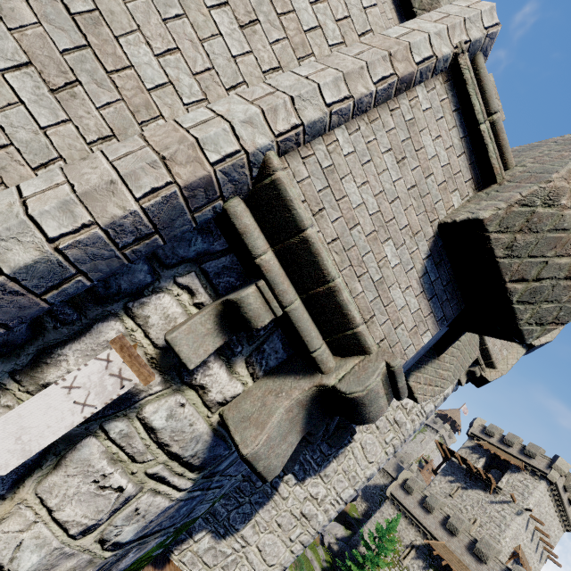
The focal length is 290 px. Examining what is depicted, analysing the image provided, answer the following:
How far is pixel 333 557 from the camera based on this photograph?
33.7 m

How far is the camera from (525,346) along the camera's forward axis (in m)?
10.0

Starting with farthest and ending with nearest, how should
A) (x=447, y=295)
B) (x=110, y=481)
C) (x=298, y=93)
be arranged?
(x=447, y=295) → (x=110, y=481) → (x=298, y=93)

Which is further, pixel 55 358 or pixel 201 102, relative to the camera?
pixel 201 102

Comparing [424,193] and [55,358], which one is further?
[424,193]

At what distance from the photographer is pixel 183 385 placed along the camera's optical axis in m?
2.36

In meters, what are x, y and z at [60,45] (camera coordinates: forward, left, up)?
(1.89, 1.49, 1.59)

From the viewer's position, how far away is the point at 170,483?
248 cm

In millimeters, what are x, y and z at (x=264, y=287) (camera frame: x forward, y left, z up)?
(2170, 159, -17)

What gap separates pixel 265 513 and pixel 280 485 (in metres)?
0.73

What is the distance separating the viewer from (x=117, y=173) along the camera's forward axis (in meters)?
1.59

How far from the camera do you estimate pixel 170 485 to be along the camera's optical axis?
8.18ft

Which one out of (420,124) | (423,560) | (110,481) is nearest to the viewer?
(110,481)

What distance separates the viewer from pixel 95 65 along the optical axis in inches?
77.5

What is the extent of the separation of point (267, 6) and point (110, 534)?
179 inches

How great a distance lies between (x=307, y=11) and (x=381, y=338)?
9.83ft

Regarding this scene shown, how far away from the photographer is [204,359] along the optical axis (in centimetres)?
242

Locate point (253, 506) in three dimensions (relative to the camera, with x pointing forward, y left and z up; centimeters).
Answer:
(702, 78, -543)

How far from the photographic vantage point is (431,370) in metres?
5.30

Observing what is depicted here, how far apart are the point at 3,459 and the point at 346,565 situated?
146ft

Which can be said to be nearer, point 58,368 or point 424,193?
point 58,368

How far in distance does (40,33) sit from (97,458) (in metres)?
2.96

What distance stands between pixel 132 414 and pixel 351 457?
25.0 ft
